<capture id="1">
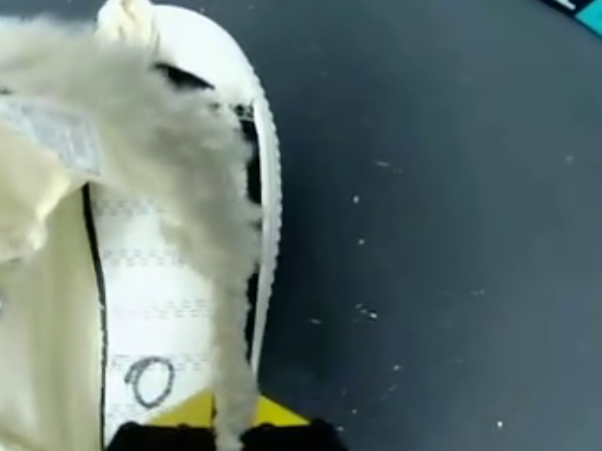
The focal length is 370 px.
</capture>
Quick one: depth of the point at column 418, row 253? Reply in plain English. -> By my estimate, the point at column 418, row 253 is 7.3 in from the camera.
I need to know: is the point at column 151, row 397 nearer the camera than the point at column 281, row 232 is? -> yes
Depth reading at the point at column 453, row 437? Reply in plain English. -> The range from the camera to the point at column 453, row 437 is 7.0 in.
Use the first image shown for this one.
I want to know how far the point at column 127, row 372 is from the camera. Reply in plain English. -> From the lens, the point at column 127, row 372 is about 5.5 in away.
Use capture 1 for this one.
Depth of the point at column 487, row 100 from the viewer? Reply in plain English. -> The distance from the camera to the point at column 487, row 100 is 8.1 in.
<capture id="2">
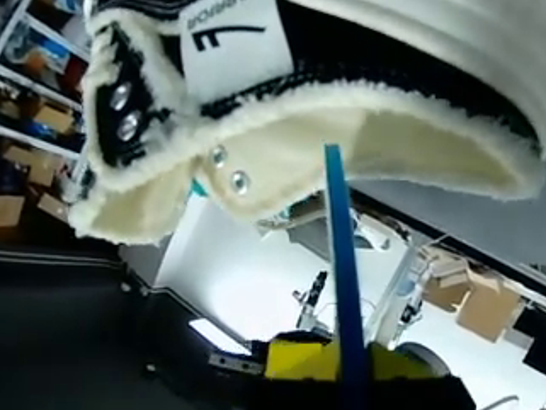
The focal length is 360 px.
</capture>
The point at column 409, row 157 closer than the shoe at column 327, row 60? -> no
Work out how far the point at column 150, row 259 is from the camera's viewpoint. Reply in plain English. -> The estimated depth of the point at column 150, row 259 from the camera is 163.1 in.
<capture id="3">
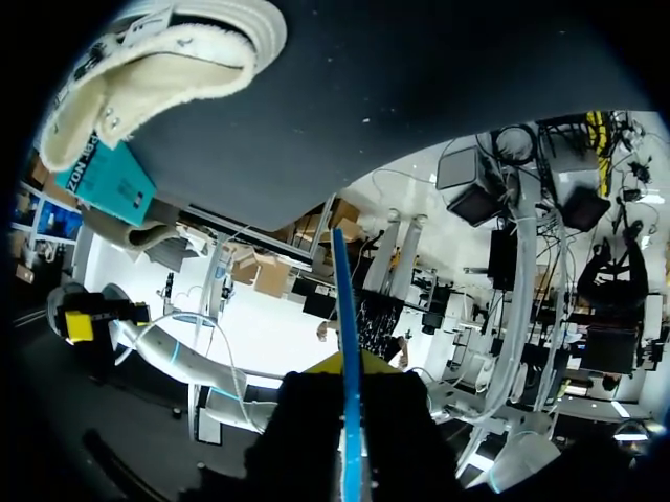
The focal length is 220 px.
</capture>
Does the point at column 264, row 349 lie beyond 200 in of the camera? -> no
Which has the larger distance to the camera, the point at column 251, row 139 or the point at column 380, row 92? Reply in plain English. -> Comparing the point at column 380, row 92 and the point at column 251, row 139, the more distant object is the point at column 251, row 139.
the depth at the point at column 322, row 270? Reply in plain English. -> Seen from the camera, the point at column 322, row 270 lies at a depth of 116.4 in.
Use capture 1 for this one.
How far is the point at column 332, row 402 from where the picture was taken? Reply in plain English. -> Measured from the camera, the point at column 332, row 402 is 6.6 in away.
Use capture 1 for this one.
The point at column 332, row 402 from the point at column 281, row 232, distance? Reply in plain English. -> The real-world distance between the point at column 332, row 402 and the point at column 281, row 232 is approximately 3.5 in.
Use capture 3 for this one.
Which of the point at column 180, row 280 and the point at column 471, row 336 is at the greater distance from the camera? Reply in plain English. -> Measured from the camera, the farther of the point at column 180, row 280 and the point at column 471, row 336 is the point at column 471, row 336.
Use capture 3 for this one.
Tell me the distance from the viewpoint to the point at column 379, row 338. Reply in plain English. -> By my estimate, the point at column 379, row 338 is 66.2 in from the camera.
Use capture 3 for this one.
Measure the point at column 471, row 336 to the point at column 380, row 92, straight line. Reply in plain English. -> distance from the point at column 471, row 336 to the point at column 380, row 92 is roughly 171.0 in
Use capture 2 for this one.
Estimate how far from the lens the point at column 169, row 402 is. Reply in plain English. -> The z-distance from the camera to the point at column 169, row 402 is 138.0 in.
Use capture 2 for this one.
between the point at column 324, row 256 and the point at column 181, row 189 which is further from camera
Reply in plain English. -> Of the point at column 324, row 256 and the point at column 181, row 189, the one sitting further away is the point at column 324, row 256.
